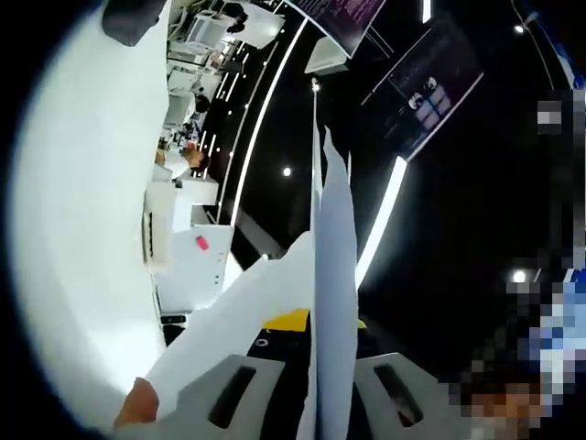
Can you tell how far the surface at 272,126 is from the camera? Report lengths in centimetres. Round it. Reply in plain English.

Depth: 369 cm.

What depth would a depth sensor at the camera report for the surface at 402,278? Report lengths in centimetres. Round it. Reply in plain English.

Approximately 192 cm.

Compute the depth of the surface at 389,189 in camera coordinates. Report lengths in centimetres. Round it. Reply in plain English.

Looks like 176 cm.

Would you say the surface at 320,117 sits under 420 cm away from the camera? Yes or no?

yes

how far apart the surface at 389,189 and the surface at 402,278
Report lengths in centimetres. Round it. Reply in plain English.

I'd say 100 cm.

